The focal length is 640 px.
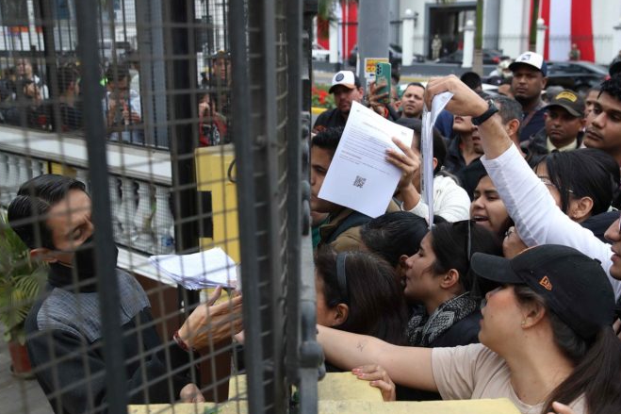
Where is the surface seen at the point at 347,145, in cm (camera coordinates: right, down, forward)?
(16, -26, 274)

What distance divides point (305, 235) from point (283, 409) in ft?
1.56

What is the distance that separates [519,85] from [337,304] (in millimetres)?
3936

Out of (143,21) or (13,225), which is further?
(143,21)

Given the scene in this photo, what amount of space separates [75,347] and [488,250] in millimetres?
1565

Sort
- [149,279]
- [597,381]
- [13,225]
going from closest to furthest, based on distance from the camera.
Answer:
[13,225], [597,381], [149,279]

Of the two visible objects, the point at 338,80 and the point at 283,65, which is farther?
the point at 338,80

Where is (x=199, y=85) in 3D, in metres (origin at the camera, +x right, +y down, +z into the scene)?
(-0.34, -0.37, 1.97)

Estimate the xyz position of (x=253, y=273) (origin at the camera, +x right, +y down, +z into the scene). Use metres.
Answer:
(-0.09, 0.11, 1.05)

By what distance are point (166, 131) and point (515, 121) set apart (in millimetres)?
2581

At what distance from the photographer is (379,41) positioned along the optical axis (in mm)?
6240

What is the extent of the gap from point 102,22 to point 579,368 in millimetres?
1448

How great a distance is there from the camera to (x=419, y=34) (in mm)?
37536

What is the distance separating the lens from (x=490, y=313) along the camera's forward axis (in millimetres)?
1872

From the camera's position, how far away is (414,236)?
9.44ft

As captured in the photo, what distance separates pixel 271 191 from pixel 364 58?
5.47m

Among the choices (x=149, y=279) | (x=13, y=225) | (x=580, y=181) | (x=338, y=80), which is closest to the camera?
(x=13, y=225)

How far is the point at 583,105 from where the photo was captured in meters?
4.82

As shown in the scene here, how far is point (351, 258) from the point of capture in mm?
2382

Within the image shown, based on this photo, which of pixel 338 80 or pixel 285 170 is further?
pixel 338 80

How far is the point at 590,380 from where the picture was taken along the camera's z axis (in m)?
1.66

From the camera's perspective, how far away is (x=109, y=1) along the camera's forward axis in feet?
3.90

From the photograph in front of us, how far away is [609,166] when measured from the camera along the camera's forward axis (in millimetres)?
2857
